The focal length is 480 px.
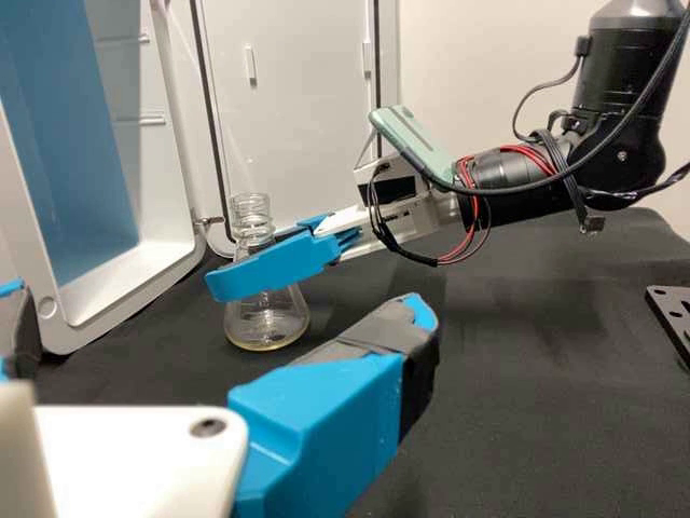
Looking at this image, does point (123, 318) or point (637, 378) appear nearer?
point (637, 378)

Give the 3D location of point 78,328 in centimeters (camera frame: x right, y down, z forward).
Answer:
(-23.6, 6.1, 43.6)

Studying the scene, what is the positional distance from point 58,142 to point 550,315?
59.4 cm

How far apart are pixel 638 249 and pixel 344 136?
379mm

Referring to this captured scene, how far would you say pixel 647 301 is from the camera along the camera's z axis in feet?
1.53

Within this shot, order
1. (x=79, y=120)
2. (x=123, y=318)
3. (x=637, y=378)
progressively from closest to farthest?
(x=637, y=378), (x=123, y=318), (x=79, y=120)

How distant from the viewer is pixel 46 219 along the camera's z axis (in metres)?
0.65

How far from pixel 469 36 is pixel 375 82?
0.636 ft

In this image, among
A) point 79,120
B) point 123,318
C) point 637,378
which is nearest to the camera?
point 637,378

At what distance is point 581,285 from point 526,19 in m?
0.38

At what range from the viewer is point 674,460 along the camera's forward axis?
11.46 inches

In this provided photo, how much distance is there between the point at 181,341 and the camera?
0.45 meters

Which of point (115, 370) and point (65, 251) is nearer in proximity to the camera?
point (115, 370)

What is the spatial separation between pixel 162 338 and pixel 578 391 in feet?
1.17

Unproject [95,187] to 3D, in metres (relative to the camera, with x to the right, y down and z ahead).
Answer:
(-0.311, -0.092, 0.613)

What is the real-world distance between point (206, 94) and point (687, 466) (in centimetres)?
54.7

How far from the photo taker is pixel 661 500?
0.875 feet

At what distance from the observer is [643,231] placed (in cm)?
63.7

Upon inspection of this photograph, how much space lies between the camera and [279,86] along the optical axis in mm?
568

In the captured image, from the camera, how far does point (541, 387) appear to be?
14.13 inches

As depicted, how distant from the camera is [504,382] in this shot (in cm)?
36.7

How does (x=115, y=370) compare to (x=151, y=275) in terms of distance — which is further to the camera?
(x=151, y=275)

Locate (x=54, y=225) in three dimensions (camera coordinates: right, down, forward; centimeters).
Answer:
(-38.6, -4.8, 65.5)
